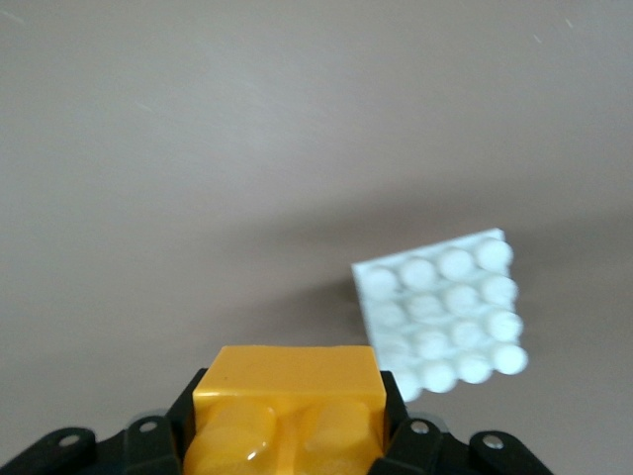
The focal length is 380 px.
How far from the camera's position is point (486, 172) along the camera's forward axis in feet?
1.03

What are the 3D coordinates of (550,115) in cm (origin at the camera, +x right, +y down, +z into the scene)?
(18.7, -10.2, 30.8)

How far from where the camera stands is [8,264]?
1.024 feet

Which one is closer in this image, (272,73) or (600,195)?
(272,73)

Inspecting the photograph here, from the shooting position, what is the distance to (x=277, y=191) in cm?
31.0

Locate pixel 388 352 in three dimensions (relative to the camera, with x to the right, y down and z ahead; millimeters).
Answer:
(58, 93, 321)

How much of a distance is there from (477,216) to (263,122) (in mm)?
192

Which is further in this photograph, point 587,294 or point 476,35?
point 587,294

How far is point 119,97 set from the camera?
28.9cm

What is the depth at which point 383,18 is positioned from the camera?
0.29 m

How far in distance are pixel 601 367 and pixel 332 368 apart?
13.91 inches

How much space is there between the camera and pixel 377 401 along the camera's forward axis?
4.88 inches

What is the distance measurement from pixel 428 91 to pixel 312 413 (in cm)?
26.3

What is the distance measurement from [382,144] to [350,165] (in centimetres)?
3.0

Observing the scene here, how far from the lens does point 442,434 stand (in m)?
0.11

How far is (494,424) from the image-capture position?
1.207 feet

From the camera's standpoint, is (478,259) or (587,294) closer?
(478,259)
